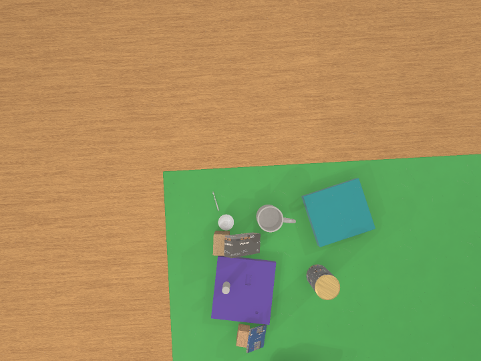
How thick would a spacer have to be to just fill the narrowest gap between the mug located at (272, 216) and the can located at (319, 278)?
14 cm
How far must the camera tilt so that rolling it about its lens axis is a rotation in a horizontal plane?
1 deg
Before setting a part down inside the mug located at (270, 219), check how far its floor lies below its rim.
7 cm
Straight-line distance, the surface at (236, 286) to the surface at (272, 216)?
23 cm
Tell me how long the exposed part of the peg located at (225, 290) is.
5 cm
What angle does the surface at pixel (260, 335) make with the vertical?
44 deg
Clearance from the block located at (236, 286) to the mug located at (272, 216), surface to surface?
9 cm
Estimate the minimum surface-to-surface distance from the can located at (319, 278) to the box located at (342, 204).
6 cm
